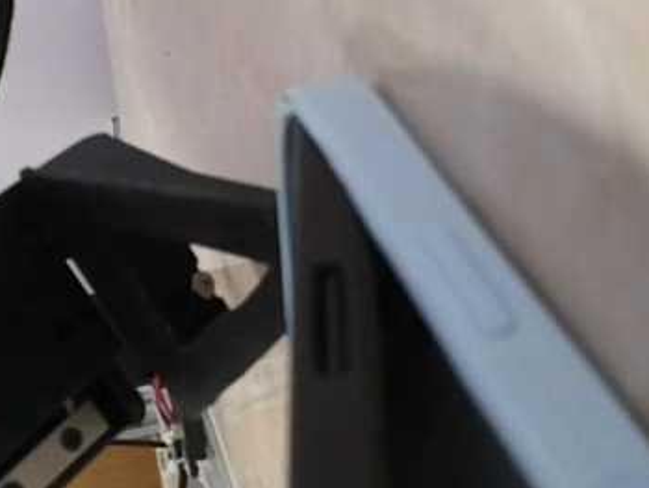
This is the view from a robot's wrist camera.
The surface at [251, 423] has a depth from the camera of 12.5 in.
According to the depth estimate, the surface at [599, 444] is 2.9 in from the camera.
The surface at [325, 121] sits 4.8 in from the camera.
